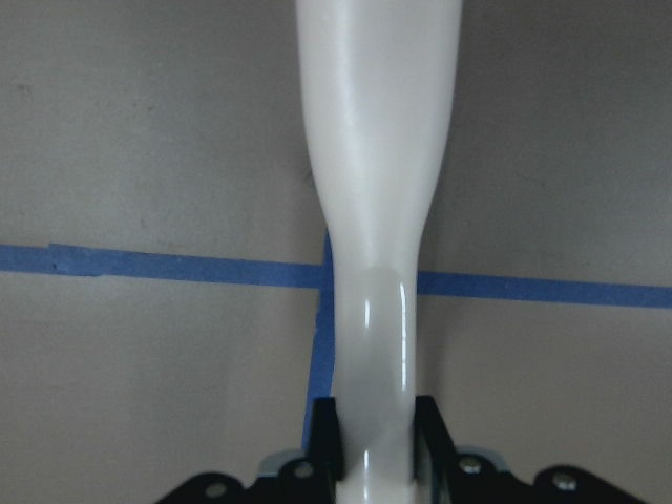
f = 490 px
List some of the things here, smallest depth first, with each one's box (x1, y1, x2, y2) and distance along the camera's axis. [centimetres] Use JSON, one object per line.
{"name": "blue tape", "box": [0, 245, 322, 289], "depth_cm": 17.1}
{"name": "blue tape", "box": [418, 272, 672, 309], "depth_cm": 19.2}
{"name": "blue tape", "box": [302, 235, 335, 448], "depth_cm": 19.7}

